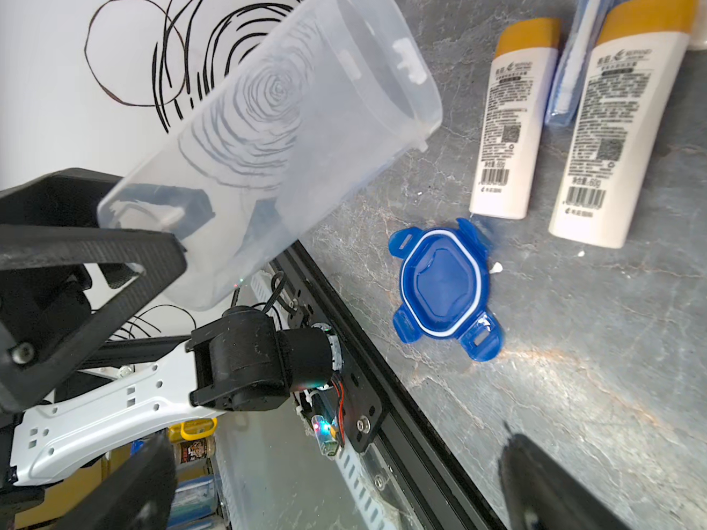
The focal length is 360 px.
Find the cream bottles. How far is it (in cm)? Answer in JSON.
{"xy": [510, 117], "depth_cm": 23.6}
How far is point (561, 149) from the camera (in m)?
0.232
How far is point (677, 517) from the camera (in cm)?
17.8
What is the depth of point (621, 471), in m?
0.197
